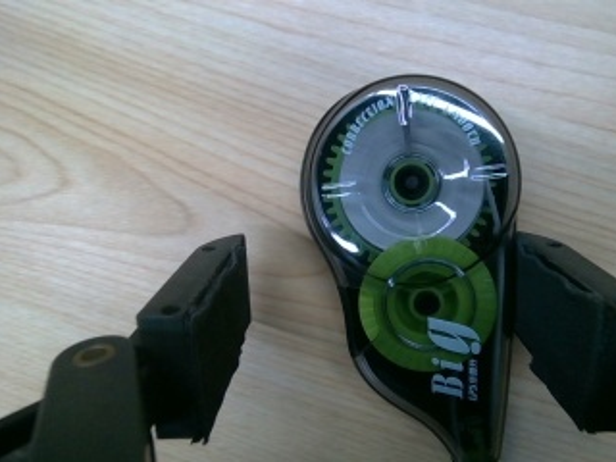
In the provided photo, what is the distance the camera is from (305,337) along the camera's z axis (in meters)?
0.111

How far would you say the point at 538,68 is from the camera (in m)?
0.102

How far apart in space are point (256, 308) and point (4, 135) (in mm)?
85

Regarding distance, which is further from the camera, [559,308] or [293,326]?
[293,326]

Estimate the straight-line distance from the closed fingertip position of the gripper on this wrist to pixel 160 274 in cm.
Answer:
5.8

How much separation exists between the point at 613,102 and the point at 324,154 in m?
0.078

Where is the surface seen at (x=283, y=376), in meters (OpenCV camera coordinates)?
(-0.006, 0.039, 0.112)

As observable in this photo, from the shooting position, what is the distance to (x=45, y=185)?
120 mm

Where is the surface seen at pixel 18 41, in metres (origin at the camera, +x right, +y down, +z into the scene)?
(-0.079, -0.052, 0.120)

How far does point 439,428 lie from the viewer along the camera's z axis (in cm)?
8.3

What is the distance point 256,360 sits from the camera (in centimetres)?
11.3

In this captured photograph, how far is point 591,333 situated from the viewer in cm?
6.2

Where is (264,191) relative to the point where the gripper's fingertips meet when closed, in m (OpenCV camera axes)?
(-0.029, -0.017, 0.001)

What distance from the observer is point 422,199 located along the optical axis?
3.17 inches

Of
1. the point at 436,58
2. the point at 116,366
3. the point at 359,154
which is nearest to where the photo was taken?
the point at 116,366

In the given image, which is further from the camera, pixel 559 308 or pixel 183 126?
pixel 183 126

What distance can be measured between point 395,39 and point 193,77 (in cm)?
5.4

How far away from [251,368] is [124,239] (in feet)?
0.161

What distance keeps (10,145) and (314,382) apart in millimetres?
105

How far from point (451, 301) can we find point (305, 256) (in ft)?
0.140

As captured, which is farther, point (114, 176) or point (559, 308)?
point (114, 176)

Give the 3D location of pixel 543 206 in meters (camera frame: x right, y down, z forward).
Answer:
(0.060, -0.006, 0.102)

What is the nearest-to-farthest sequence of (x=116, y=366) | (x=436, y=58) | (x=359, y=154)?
(x=116, y=366) < (x=359, y=154) < (x=436, y=58)

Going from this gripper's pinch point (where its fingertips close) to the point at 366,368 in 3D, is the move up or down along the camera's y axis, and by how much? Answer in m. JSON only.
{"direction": "down", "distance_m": 0.022}

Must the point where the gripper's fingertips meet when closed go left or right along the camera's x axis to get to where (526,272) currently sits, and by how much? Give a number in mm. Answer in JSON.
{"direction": "right", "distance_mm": 24}

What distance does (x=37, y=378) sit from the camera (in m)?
0.121

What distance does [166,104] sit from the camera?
4.54 inches
